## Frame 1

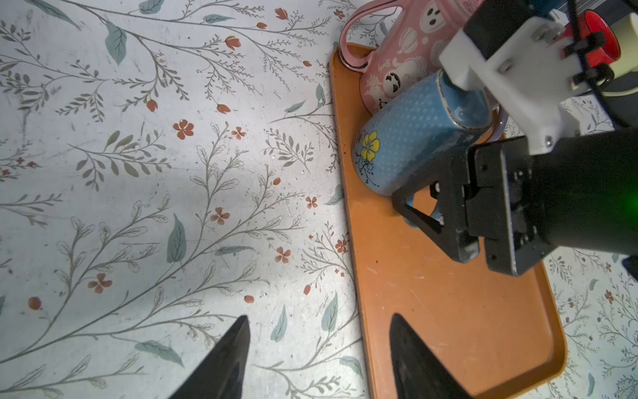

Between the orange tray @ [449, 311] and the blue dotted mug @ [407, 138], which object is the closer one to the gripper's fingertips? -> the blue dotted mug
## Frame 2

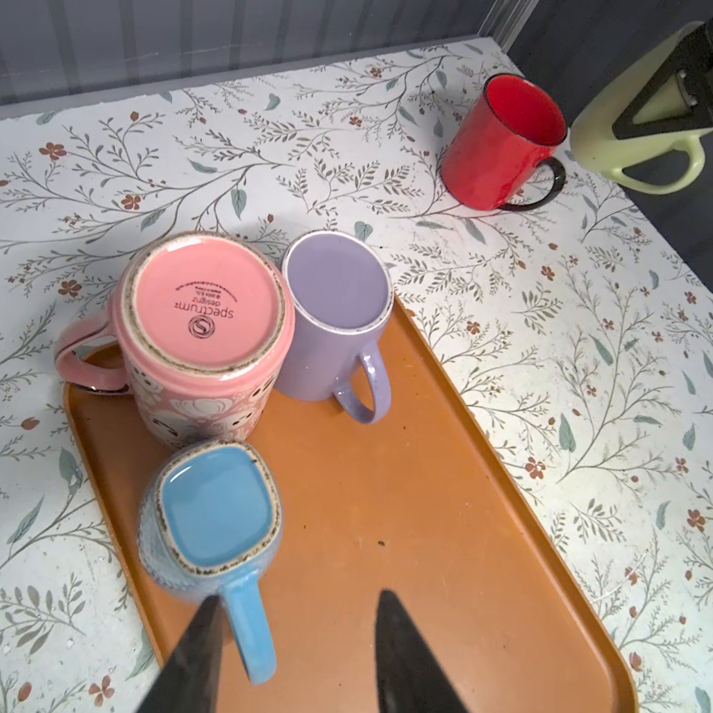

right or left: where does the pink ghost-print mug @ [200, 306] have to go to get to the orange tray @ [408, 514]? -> right
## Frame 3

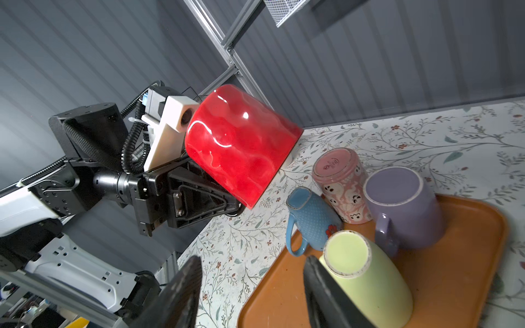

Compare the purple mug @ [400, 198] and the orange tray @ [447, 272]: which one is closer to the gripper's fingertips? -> the purple mug
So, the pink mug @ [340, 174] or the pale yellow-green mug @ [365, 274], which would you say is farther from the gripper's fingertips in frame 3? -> the pink mug
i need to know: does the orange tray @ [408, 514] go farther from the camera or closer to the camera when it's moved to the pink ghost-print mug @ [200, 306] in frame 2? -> closer
